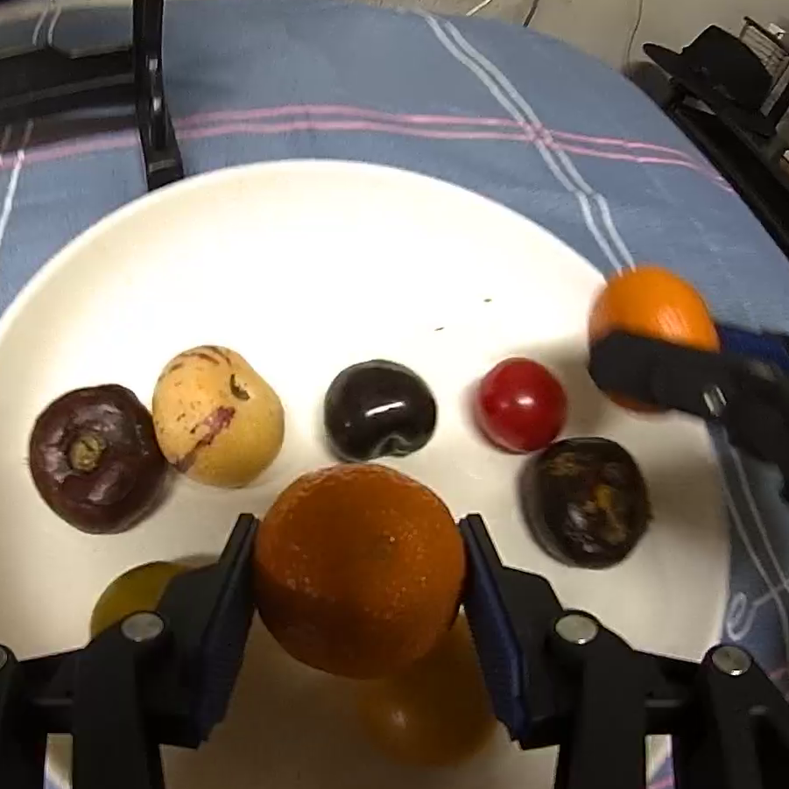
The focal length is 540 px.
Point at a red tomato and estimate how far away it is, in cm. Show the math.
Pixel: (520, 404)
Opposite edges: (487, 373), (554, 440)
Apparent span = sqrt((554 - 487)^2 + (440 - 373)^2) = 95 px
Actual span: about 3.2 cm
Distance = focal length * actual span / apparent span = 540 * 3.2 / 95 = 18.2 cm
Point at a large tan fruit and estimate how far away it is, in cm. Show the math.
Pixel: (218, 419)
Opposite edges: (166, 367), (263, 469)
Apparent span = sqrt((263 - 166)^2 + (469 - 367)^2) = 141 px
Actual span: about 3.9 cm
Distance = focal length * actual span / apparent span = 540 * 3.9 / 141 = 14.9 cm
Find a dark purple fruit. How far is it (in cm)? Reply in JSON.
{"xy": [92, 451], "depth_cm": 13.4}
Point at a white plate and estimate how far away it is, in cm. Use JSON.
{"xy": [315, 269], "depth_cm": 20.8}
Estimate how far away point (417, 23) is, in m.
0.355
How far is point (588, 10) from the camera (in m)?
0.822
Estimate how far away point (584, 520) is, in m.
0.154
